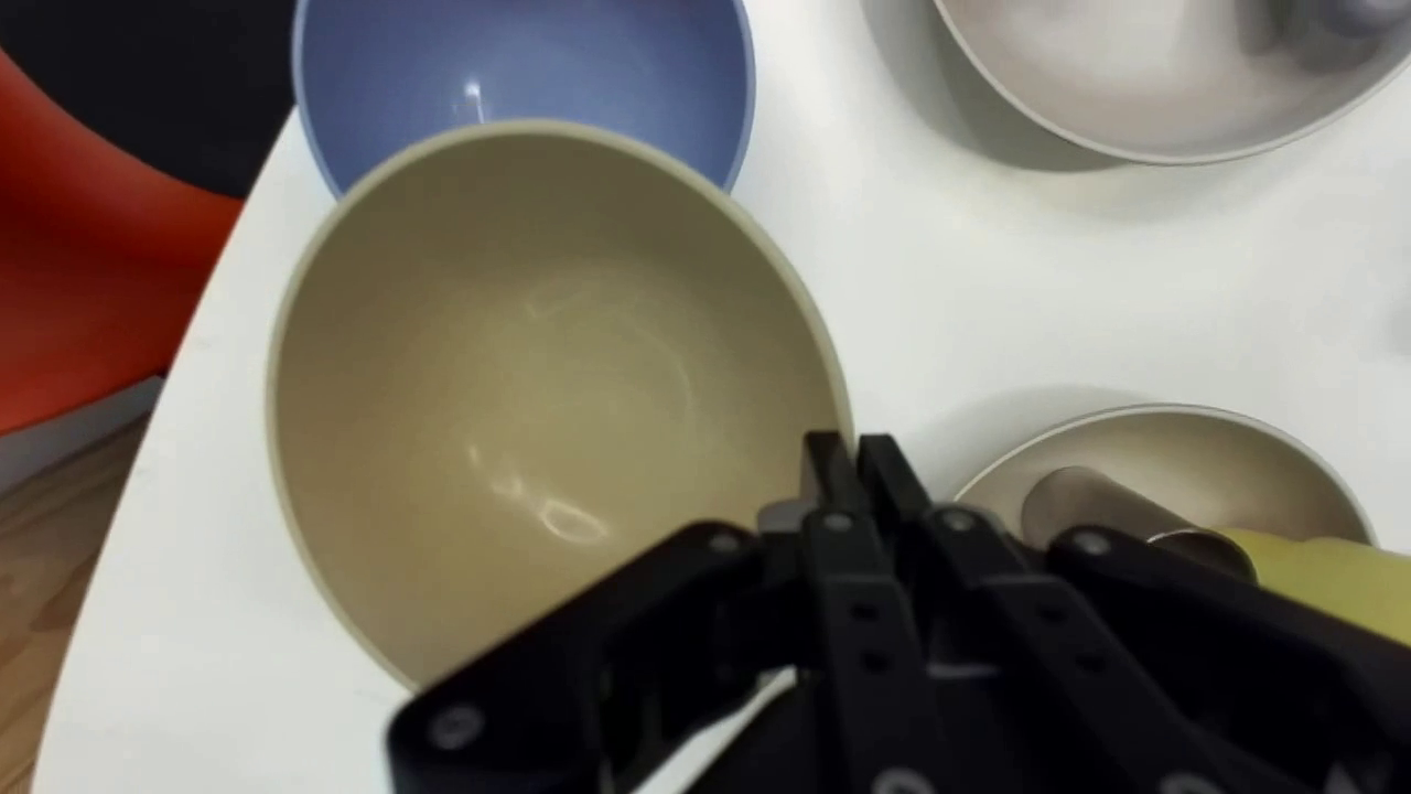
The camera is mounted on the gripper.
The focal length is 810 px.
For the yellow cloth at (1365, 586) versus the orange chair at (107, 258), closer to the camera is the yellow cloth.
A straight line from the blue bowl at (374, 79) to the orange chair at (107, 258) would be 16.6 inches long.
